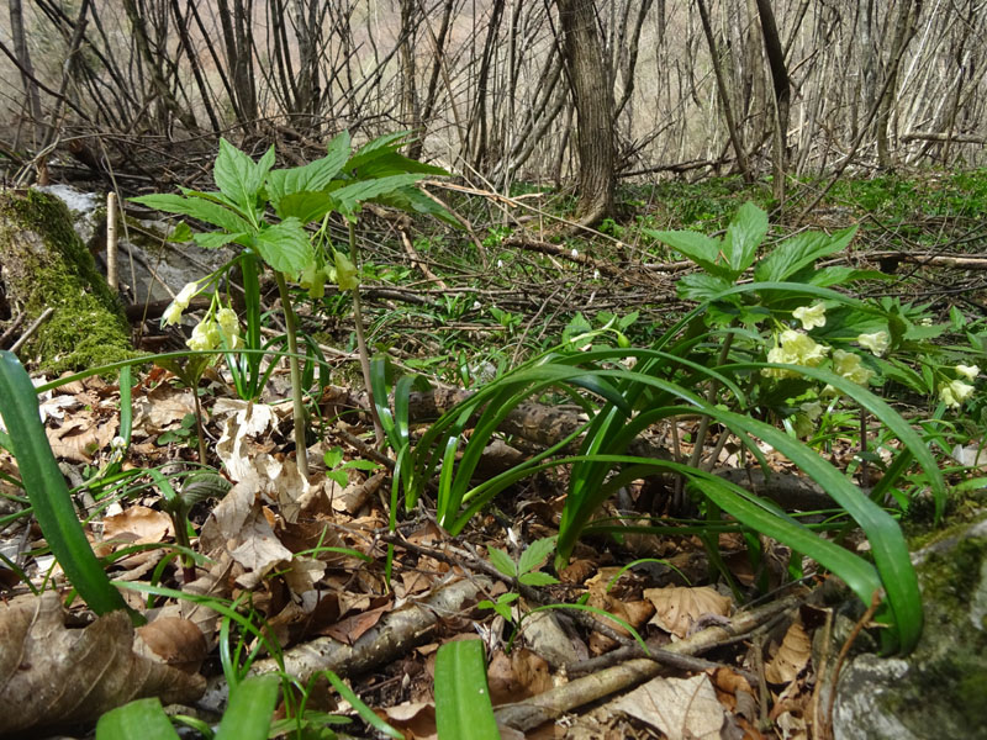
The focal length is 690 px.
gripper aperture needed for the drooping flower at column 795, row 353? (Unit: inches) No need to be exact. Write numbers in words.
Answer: One inch.
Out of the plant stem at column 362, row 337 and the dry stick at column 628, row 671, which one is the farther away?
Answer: The plant stem.
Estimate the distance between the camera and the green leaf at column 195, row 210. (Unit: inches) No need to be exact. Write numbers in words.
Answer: Sixteen inches.
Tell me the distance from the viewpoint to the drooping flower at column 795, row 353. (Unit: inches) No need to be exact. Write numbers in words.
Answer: Seventeen inches.
